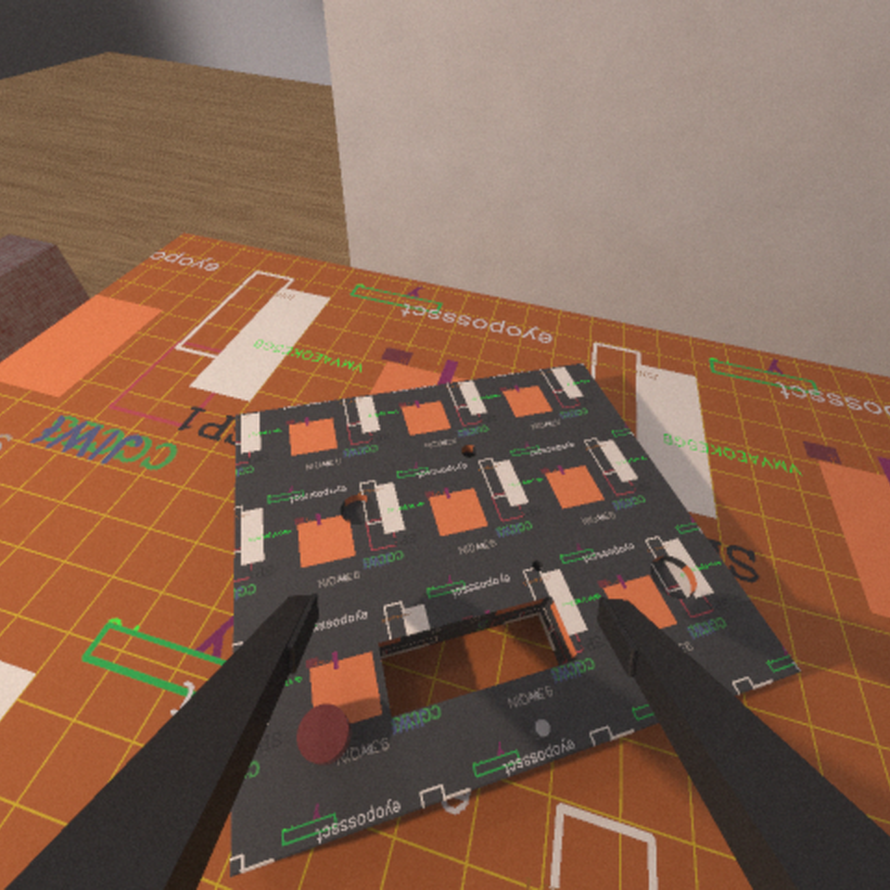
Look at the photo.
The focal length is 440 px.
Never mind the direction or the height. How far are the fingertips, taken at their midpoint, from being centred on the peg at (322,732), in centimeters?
4.7
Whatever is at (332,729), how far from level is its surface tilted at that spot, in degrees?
0
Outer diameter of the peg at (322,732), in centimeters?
1.4
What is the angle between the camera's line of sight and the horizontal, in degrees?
51
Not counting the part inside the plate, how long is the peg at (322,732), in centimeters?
0.8
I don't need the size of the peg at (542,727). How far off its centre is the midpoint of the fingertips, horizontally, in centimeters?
3.7
